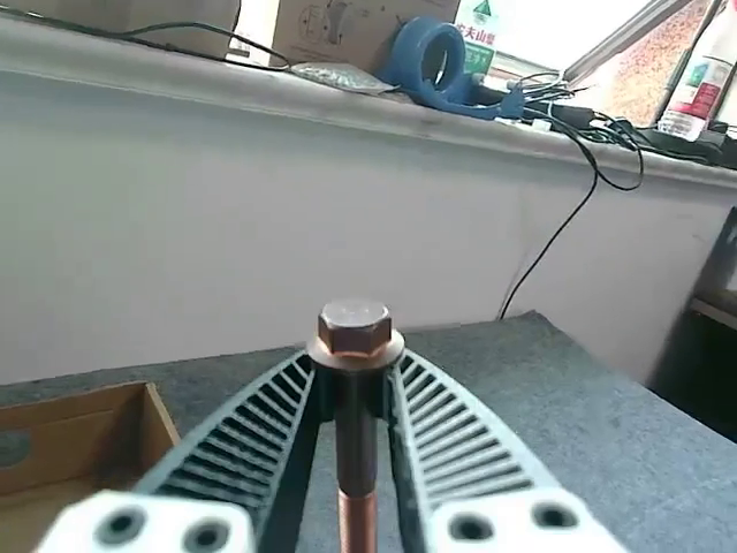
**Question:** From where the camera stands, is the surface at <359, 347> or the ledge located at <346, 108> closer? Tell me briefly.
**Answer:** It looks like the surface at <359, 347> is nearer.

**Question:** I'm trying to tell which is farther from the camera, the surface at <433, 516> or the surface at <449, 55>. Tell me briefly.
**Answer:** It's the surface at <449, 55>.

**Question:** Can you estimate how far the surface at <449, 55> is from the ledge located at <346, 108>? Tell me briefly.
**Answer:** About 144 millimetres apart.

